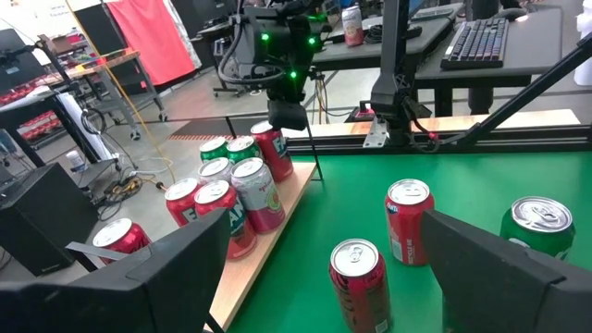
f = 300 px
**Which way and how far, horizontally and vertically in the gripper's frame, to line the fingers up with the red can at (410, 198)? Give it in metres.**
right 0.137 m; down 0.117 m

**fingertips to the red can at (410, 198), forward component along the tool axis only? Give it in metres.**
around 0.264 m

